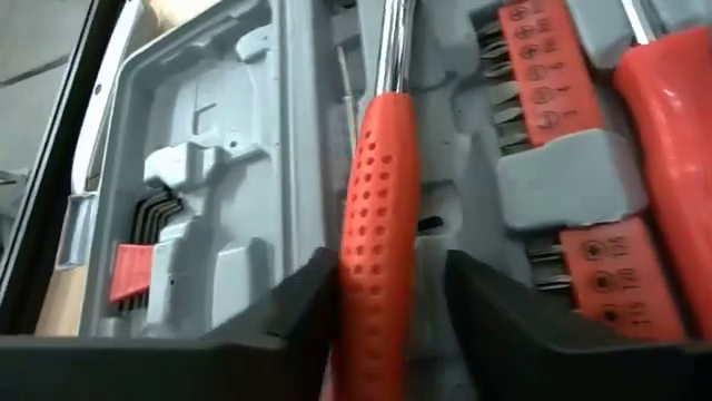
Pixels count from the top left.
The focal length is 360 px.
- the spot at pixel (445, 69) vs the spot at pixel (640, 247) depth delta: 0.04 meters
- measured distance the spot at pixel (640, 247) to the spot at pixel (333, 313): 0.07 meters
- range to the spot at pixel (642, 51): 0.08 meters
- the spot at pixel (333, 313) distance to camera: 0.09 meters
